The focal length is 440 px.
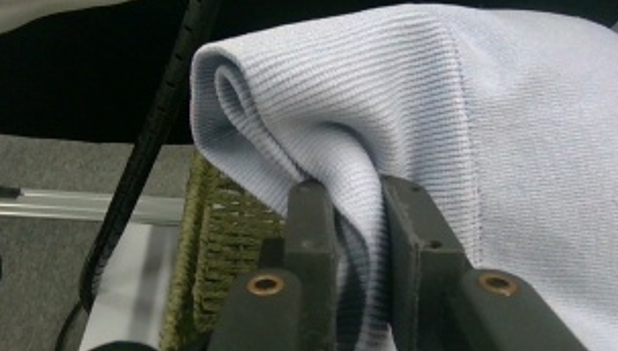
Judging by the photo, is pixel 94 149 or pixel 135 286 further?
pixel 94 149

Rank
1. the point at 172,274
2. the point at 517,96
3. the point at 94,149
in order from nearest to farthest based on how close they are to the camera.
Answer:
the point at 517,96 < the point at 172,274 < the point at 94,149

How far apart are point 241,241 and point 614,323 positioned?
9.46 inches

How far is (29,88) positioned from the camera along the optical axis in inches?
40.18

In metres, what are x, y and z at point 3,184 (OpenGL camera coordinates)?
(-0.800, -0.025, -1.158)

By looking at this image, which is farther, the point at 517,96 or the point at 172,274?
the point at 172,274

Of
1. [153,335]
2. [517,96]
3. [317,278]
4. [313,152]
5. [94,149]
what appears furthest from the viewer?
[94,149]

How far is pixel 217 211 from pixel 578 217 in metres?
0.259

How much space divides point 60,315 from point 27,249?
20.3cm

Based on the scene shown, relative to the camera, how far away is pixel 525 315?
62 millimetres

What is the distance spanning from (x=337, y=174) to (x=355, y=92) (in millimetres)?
18

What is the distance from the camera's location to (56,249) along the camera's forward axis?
1048 mm

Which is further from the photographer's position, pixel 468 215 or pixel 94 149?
pixel 94 149

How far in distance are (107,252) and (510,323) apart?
278 millimetres

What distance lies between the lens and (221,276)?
0.302 m

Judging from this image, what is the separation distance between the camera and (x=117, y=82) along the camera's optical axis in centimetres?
99.8

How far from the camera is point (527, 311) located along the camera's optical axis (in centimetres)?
6.3

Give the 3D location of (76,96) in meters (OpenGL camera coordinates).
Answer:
(-0.539, 0.181, -1.034)

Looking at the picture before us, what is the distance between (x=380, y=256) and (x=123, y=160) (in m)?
1.330

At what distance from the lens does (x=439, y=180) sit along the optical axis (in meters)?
0.114

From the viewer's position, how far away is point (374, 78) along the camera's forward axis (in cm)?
10.0

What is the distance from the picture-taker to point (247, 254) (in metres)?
0.318

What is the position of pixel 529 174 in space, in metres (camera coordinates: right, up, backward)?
(0.062, 0.000, -0.125)
